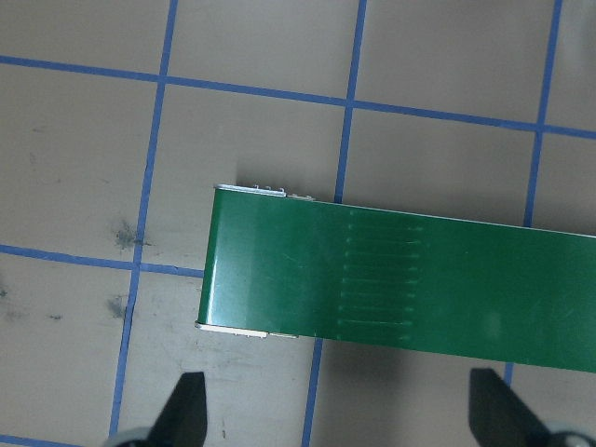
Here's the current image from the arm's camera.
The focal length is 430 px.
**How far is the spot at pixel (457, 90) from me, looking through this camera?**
549 millimetres.

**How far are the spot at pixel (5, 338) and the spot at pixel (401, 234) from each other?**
508 millimetres.

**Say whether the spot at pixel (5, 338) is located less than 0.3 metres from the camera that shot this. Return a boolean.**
False

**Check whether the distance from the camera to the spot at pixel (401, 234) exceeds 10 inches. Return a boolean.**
True

